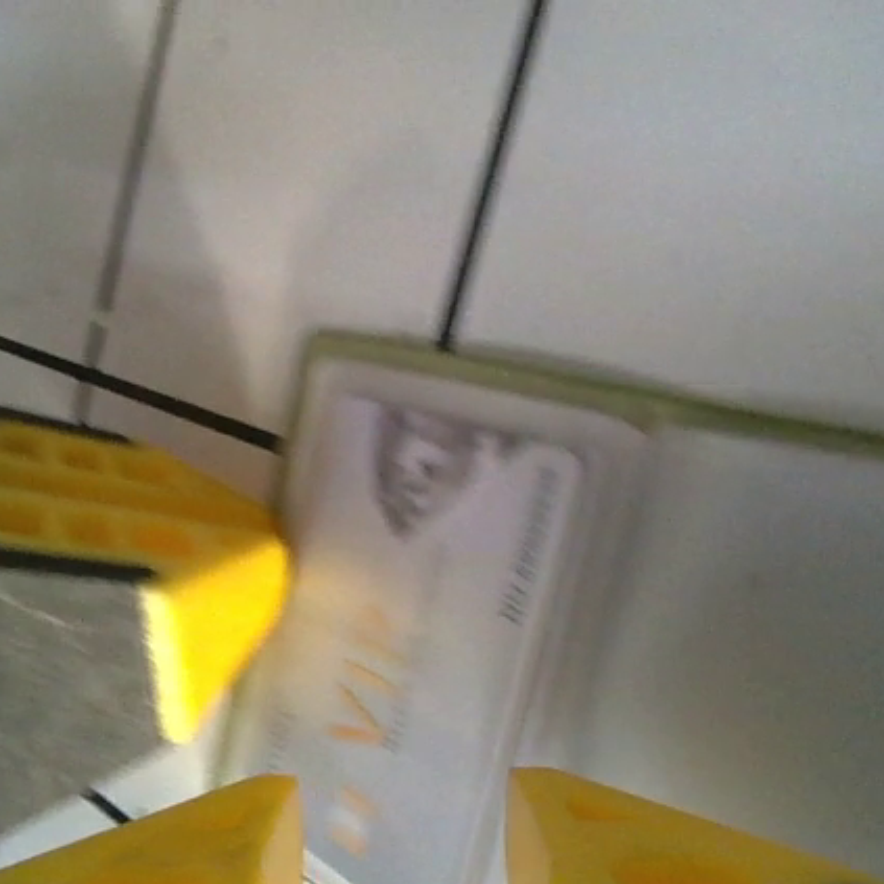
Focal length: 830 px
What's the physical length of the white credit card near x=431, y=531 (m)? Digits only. 0.087
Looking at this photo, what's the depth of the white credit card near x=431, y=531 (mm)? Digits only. 144
